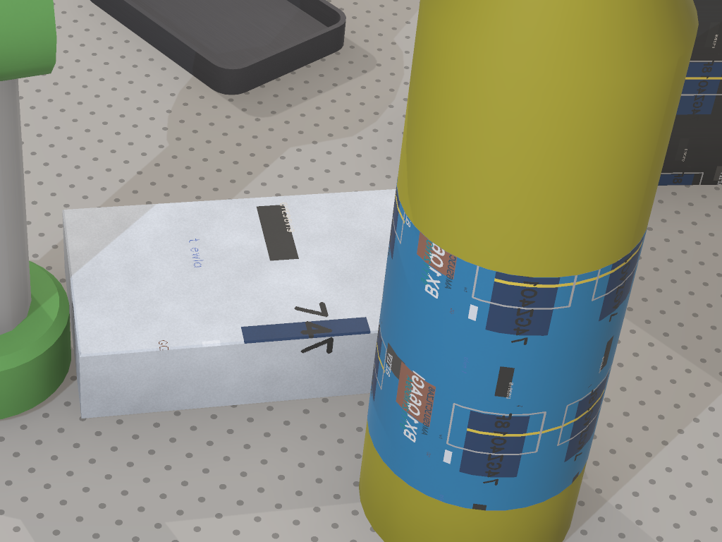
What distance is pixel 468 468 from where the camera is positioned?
1.962 ft

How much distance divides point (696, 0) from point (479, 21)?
306 mm

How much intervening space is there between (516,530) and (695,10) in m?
0.213

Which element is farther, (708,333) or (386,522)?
(708,333)

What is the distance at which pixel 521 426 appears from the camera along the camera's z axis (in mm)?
583

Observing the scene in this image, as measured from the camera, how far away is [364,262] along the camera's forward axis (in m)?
0.718

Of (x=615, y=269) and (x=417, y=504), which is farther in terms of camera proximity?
(x=417, y=504)

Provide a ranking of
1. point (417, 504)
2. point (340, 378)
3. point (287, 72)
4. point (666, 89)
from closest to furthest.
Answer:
1. point (666, 89)
2. point (417, 504)
3. point (340, 378)
4. point (287, 72)

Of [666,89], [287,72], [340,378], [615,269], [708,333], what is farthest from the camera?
[287,72]

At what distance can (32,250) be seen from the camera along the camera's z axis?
76.2cm

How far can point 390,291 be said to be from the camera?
0.584 m

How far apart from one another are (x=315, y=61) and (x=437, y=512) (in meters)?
0.353

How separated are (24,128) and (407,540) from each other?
32.3 cm

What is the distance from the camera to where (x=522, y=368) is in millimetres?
564

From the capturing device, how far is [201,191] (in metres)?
0.805

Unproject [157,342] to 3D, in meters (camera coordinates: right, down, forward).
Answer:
(-0.083, 0.029, 0.669)

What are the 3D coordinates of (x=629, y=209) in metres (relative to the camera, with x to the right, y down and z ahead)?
(0.087, -0.020, 0.533)

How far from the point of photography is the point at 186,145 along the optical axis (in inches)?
32.80

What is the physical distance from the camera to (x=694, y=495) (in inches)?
26.81

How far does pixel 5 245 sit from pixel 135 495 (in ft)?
0.365

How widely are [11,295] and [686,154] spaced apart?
0.355m

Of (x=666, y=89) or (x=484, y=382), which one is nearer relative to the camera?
(x=666, y=89)

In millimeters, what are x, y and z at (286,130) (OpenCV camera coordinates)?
(-38, -72, 850)
